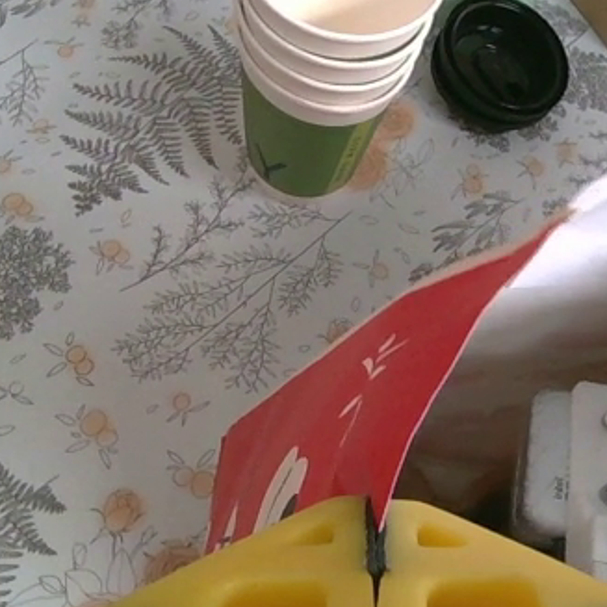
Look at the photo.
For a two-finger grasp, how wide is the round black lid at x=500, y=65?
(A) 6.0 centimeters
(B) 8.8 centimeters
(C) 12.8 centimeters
B
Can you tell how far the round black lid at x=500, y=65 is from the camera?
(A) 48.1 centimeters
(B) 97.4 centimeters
A
